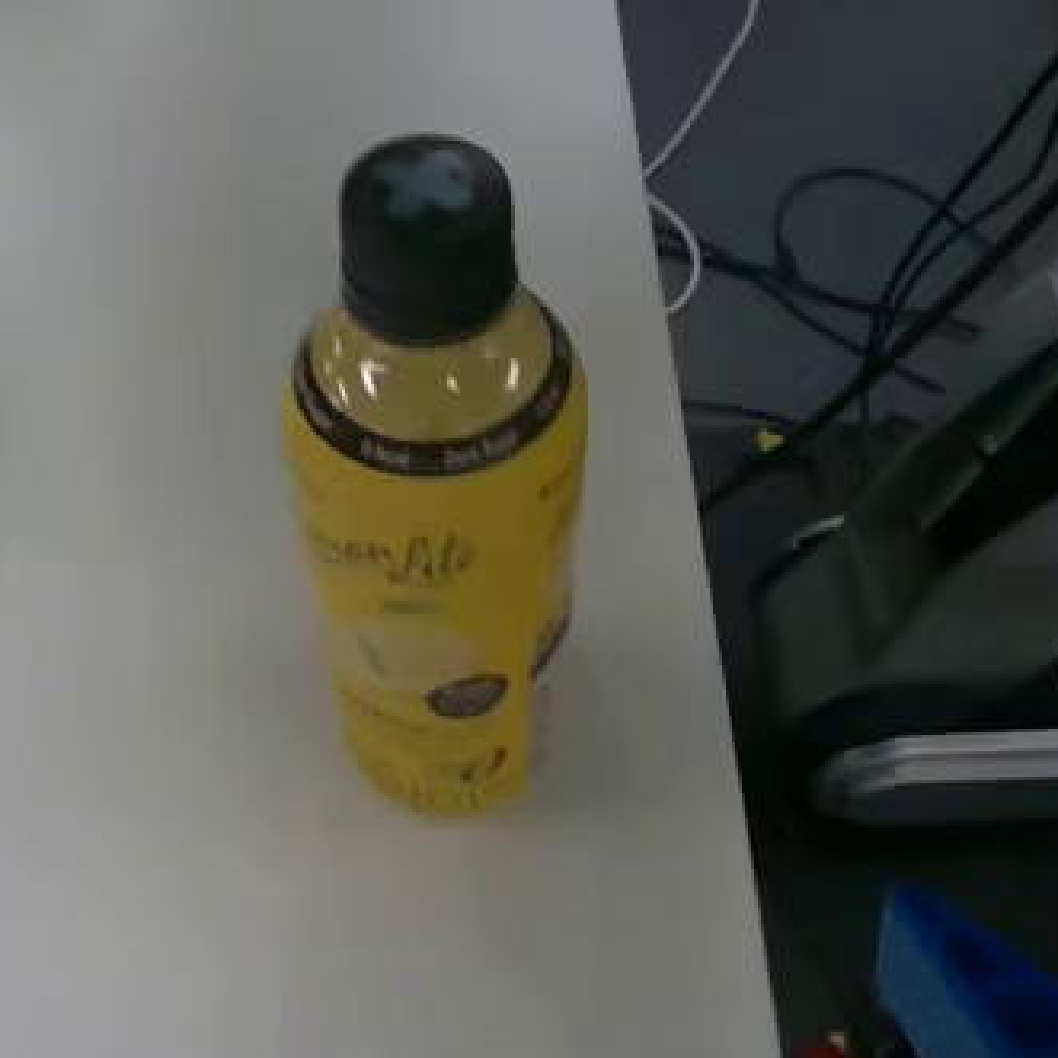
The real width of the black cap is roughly 0.028 m.
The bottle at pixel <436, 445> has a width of 0.059 m.
